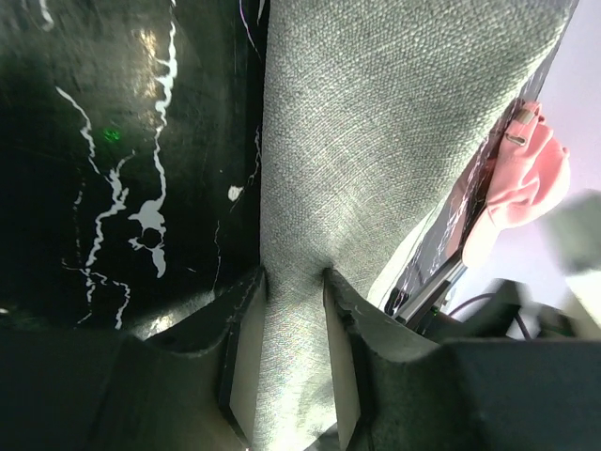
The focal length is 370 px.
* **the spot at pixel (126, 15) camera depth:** 0.076 m
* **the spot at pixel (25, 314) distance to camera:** 0.085 m
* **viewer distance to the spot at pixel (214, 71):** 0.099 m
